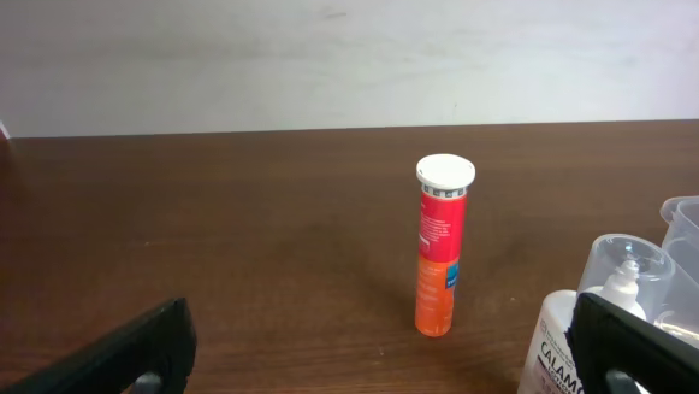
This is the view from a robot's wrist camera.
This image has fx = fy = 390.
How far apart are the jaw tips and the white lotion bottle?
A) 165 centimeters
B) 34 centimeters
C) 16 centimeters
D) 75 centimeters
C) 16 centimeters
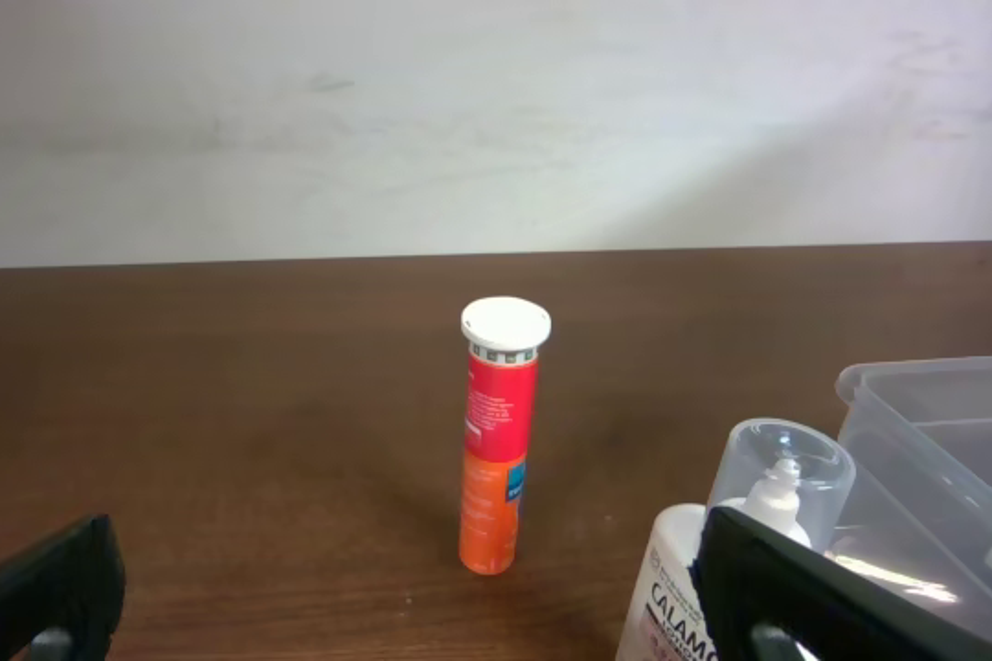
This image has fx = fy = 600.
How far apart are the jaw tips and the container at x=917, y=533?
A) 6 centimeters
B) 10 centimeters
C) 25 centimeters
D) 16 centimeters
C) 25 centimeters
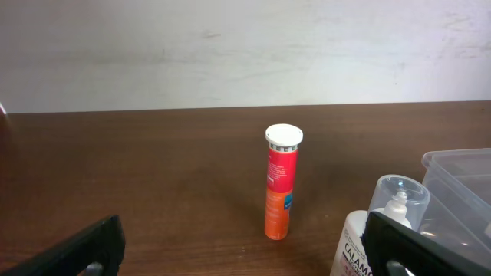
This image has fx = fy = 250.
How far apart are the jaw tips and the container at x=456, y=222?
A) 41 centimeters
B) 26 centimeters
B) 26 centimeters
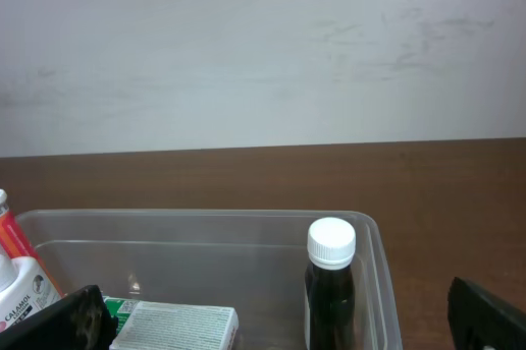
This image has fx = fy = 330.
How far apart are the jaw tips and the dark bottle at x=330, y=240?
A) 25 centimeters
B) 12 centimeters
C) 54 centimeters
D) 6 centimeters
B) 12 centimeters
